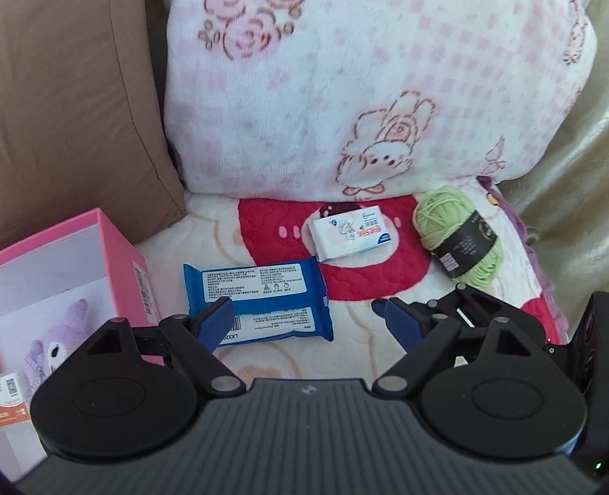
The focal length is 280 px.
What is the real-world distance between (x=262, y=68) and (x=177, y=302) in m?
0.21

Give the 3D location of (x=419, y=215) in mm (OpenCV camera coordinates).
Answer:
(122, -21, 292)

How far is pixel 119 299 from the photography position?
132 millimetres

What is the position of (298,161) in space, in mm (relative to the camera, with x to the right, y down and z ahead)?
(-8, -65, 247)

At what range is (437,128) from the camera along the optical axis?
267 mm

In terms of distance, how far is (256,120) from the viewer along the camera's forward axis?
201mm

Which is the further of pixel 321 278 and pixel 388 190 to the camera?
pixel 388 190

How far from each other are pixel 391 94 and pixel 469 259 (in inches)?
7.13

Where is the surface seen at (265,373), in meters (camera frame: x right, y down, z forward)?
(-0.036, 0.121, 0.226)

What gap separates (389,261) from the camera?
0.985ft

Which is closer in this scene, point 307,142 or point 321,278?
point 307,142

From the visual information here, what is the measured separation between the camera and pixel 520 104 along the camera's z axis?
263 millimetres

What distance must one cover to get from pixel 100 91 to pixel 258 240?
0.647 feet

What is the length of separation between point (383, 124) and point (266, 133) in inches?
4.17

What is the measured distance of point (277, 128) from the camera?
8.36 inches

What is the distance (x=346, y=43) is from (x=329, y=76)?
2.9 centimetres

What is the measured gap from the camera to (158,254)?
0.25 meters

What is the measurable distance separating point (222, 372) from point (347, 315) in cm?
21.4

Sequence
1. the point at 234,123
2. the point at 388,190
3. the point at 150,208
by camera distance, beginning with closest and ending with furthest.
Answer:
the point at 234,123 → the point at 150,208 → the point at 388,190

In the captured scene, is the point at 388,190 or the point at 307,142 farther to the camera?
the point at 388,190

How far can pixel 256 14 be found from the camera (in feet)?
0.44

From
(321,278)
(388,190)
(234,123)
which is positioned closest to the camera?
(234,123)

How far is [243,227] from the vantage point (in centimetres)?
28.0
